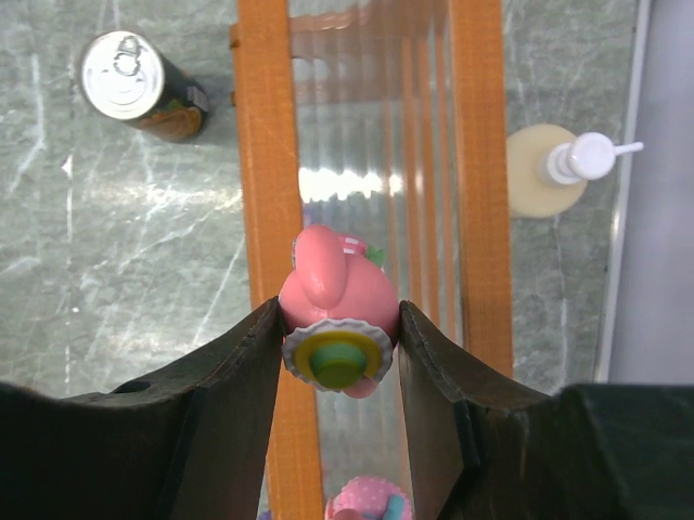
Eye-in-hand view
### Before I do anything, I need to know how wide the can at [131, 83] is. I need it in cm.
6.4 centimeters

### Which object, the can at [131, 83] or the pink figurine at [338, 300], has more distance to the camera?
The can

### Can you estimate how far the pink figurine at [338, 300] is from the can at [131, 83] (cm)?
33.3 centimeters

